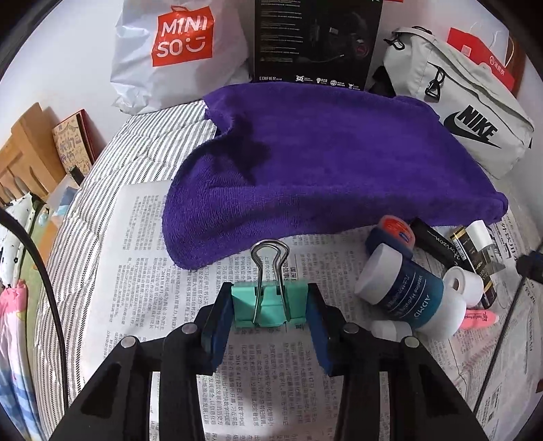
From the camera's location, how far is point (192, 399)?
4.1 cm

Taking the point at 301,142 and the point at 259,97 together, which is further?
the point at 259,97

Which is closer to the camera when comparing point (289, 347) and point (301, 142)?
point (289, 347)

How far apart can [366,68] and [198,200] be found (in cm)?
38.7

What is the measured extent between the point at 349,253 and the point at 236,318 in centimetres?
8.8

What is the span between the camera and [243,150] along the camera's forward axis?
180 mm

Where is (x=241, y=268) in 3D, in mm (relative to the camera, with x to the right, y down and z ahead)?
(-19, 31, 132)

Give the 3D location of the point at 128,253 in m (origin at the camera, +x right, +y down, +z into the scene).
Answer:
(-0.109, 0.023, 0.132)

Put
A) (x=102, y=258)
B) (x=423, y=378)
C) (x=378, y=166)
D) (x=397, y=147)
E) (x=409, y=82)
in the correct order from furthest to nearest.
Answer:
1. (x=409, y=82)
2. (x=397, y=147)
3. (x=378, y=166)
4. (x=102, y=258)
5. (x=423, y=378)

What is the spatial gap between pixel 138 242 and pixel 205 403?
0.12 meters

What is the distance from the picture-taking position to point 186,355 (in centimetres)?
5.7

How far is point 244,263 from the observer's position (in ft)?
0.44

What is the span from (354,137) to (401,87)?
9.25 inches

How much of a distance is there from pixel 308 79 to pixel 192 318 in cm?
39.6

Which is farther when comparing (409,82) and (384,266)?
(409,82)

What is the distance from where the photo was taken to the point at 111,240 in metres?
0.14

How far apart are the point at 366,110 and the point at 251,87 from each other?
0.17 m

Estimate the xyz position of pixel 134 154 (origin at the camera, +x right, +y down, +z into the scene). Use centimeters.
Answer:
(-16.9, -8.5, 21.2)

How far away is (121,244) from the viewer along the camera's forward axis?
13.6 cm

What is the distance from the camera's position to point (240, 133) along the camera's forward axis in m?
0.19

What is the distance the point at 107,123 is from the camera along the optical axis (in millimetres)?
412

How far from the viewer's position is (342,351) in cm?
6.3

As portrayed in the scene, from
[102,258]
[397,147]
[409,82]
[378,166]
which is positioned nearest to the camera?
[102,258]
